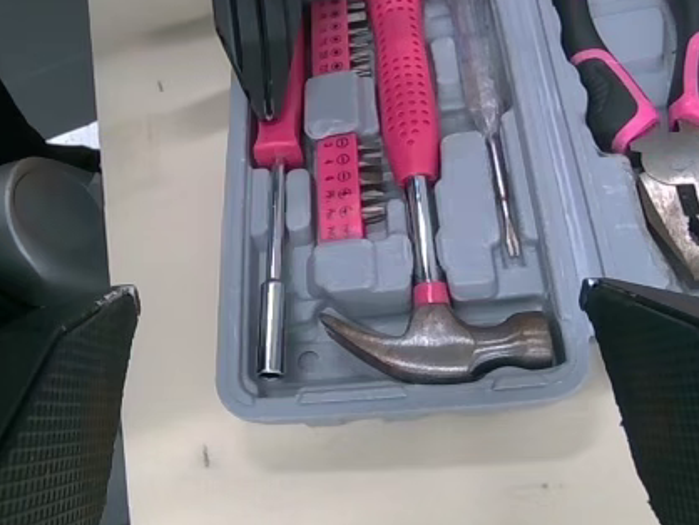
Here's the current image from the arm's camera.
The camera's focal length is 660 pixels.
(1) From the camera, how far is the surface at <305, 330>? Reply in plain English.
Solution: The distance from the camera to the surface at <305, 330> comes out to 24.3cm.
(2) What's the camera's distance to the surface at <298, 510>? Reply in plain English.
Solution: Along the camera's viewing axis, the surface at <298, 510> is 22.4cm out.
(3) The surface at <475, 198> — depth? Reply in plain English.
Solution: In camera coordinates, the surface at <475, 198> has a depth of 24.5cm.
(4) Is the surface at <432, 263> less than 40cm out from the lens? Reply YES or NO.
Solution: YES
